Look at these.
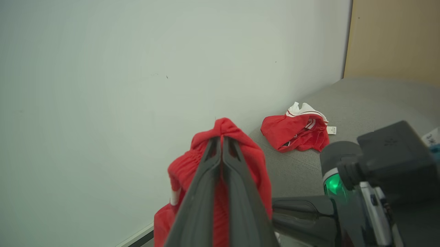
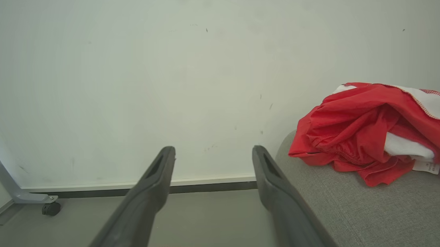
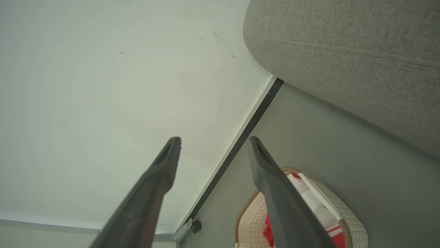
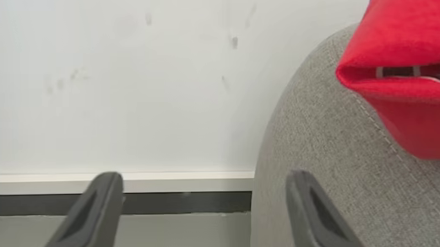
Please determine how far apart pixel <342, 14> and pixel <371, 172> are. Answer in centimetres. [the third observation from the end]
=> I'd say 45.0cm.
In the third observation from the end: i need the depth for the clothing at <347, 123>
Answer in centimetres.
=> Depth: 29.9cm.
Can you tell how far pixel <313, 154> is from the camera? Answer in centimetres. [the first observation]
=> Roughly 48.4cm.
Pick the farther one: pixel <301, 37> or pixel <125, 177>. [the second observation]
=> Probably pixel <125, 177>.
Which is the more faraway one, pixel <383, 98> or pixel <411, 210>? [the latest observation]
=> Pixel <411, 210>, it's more distant.
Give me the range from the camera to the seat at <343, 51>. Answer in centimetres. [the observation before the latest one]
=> Close to 17.8cm.
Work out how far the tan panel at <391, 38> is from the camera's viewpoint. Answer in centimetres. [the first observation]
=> 94.8cm or so.
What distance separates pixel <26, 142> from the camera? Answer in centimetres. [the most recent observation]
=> Depth: 47.9cm.
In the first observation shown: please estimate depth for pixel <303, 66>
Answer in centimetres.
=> Pixel <303, 66> sits about 97.5cm away.
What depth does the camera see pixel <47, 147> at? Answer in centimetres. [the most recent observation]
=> The camera is 48.3cm from pixel <47, 147>.
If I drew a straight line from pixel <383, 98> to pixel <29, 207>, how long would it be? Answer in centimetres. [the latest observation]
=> Roughly 50.8cm in a straight line.
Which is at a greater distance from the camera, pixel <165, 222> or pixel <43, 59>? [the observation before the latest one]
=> That's pixel <165, 222>.
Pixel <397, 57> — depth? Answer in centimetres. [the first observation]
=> Somewhere near 96.5cm.
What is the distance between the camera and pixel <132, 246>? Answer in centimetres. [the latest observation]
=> Approximately 49.9cm.
